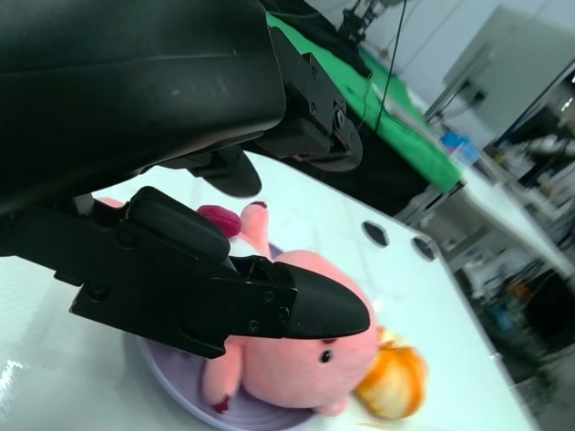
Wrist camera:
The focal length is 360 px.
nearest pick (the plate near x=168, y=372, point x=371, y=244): plate near x=168, y=372
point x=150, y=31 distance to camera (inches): 2.4
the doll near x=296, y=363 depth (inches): 9.7
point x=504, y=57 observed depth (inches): 51.0
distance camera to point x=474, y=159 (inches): 54.7
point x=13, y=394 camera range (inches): 8.1
